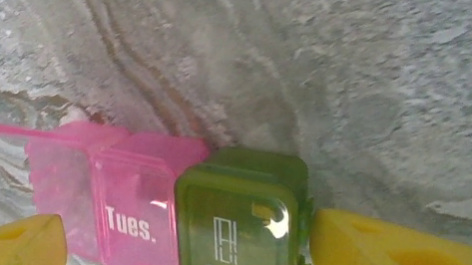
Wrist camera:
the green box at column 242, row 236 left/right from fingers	Right by 1.2 cm
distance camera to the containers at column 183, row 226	9.4 cm
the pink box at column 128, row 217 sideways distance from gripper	Left by 1.6 cm
